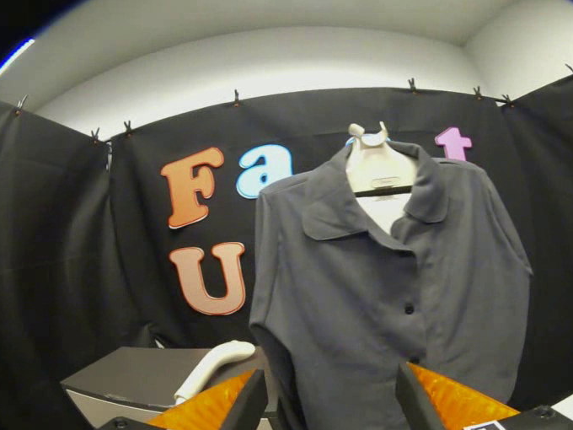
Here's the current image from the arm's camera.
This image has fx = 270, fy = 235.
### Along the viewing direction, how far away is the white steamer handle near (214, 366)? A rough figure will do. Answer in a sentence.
The distance from the camera to the white steamer handle near (214, 366) is 48 centimetres.

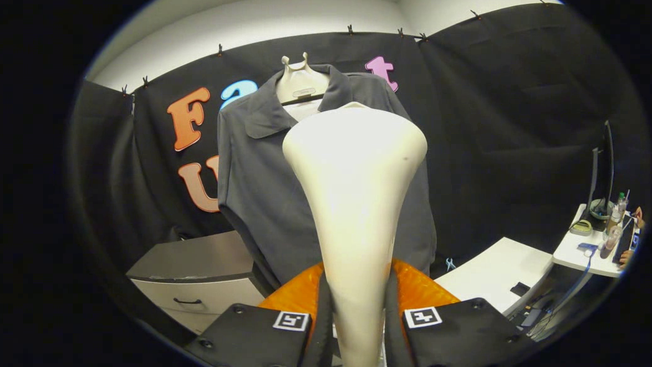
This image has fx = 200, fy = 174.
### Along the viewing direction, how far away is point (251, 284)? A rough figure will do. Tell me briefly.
The distance from the camera to point (251, 284) is 40 centimetres.

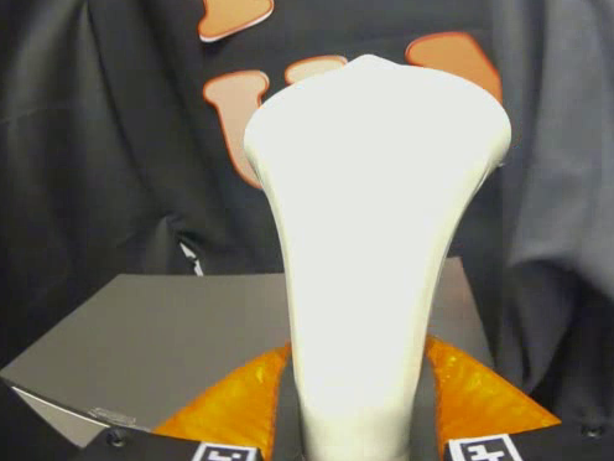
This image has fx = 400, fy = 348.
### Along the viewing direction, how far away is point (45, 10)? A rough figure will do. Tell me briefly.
The distance from the camera to point (45, 10) is 62 centimetres.

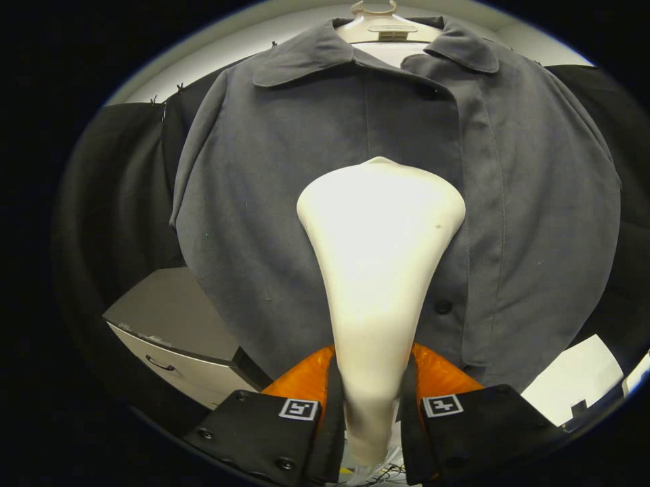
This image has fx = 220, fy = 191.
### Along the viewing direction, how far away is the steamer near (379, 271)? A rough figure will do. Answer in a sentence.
The distance from the camera to the steamer near (379, 271) is 10 centimetres.

